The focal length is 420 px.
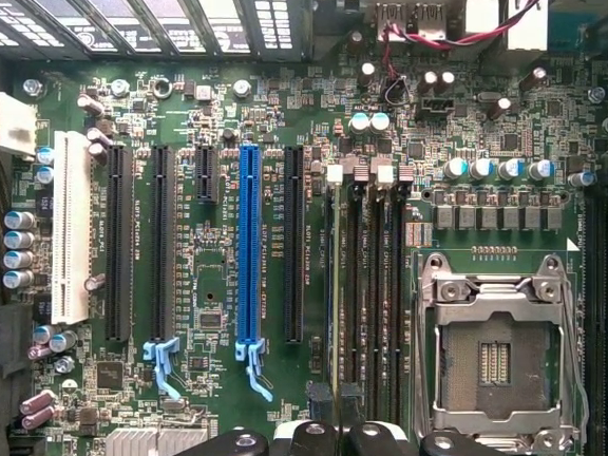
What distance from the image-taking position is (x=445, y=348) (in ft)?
0.637

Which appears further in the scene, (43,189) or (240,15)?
(43,189)

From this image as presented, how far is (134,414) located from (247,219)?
109mm

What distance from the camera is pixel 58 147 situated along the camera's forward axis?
18.9cm

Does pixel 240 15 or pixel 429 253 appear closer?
pixel 240 15

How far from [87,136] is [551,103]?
0.222 meters

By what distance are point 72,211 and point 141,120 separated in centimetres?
5.4

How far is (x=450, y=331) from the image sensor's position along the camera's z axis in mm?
194

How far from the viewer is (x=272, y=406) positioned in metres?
0.198

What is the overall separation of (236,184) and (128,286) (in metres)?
0.071

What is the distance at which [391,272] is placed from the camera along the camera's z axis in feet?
0.648

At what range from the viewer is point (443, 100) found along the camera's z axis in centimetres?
19.2

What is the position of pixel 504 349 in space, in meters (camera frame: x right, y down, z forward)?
(0.096, 0.058, 0.194)

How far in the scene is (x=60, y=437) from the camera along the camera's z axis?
199 mm

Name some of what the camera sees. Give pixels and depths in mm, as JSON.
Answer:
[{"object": "ram", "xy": [331, 296], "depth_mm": 196}, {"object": "empty socket", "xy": [500, 352], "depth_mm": 194}]

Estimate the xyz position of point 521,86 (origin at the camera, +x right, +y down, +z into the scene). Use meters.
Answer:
(0.106, -0.069, 0.199)

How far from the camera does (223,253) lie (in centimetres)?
20.1

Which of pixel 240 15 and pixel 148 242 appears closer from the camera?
pixel 240 15
